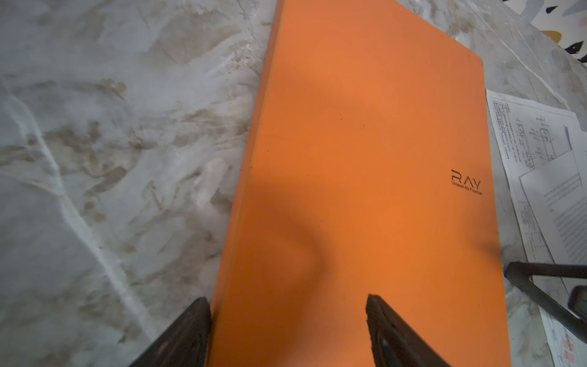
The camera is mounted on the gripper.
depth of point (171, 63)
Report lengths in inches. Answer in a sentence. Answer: It's roughly 5.0 inches from the lens.
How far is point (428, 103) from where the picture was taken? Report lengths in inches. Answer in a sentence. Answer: It's roughly 6.8 inches from the lens.
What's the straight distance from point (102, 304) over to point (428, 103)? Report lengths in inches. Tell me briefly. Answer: Close to 9.8 inches.
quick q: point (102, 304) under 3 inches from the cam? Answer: no
